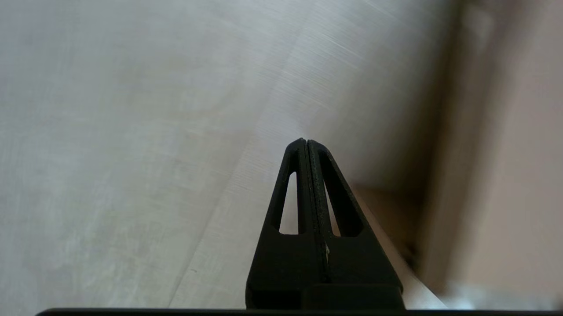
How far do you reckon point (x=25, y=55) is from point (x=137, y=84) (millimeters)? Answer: 76 millimeters
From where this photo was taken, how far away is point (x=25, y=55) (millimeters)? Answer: 203 millimeters
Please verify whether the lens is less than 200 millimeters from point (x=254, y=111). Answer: no
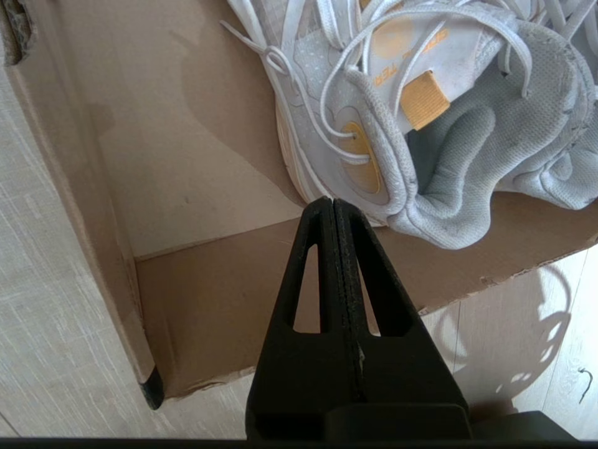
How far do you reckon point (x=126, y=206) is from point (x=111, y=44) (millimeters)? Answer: 97 millimeters
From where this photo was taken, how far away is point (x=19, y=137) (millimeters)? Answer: 227 millimeters
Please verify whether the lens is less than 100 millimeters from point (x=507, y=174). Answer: no
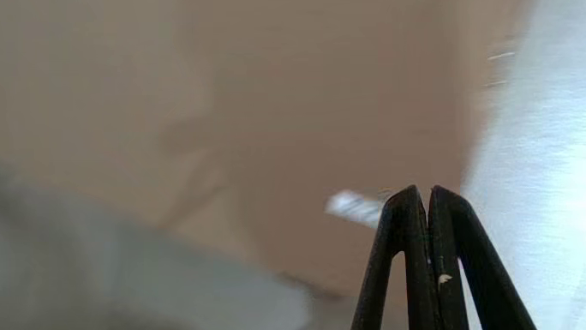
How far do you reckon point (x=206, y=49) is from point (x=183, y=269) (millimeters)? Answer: 255 millimeters
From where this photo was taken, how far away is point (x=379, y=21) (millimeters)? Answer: 305 millimeters
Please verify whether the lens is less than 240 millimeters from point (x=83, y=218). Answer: no
